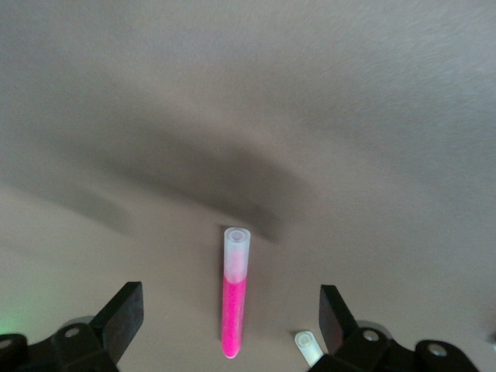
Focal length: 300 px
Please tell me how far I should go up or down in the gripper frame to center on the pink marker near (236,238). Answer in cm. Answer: 3 cm up.
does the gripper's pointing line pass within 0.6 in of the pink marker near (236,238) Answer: No
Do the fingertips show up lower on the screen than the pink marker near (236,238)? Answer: Yes.
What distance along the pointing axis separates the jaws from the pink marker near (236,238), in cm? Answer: 2 cm forward.
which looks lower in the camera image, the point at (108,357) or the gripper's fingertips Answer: The point at (108,357).
